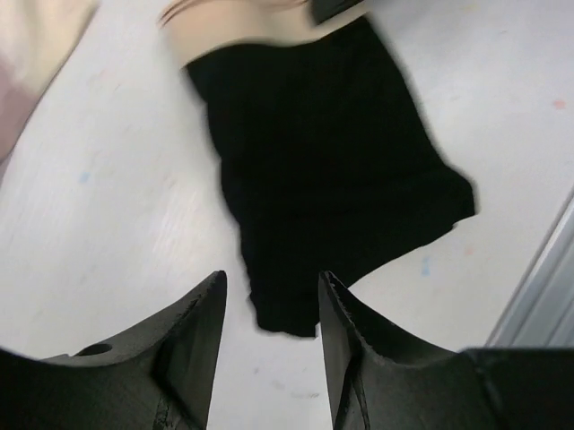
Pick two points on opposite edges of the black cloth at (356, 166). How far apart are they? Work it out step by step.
Real size ~ 15.6 cm
Edge pixels: (227, 203), (432, 145)
Apparent size = sqrt((432 - 227)**2 + (203 - 145)**2) = 213 px
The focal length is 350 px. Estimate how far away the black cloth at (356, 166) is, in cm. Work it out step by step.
Depth = focal length * real size / apparent size = 350 * 15.6 / 213 = 25.6 cm
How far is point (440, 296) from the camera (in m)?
0.286
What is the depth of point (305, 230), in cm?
25.4
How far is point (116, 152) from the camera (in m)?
0.249
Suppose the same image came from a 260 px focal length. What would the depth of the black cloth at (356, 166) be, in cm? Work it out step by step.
Depth = focal length * real size / apparent size = 260 * 15.6 / 213 = 19.0 cm
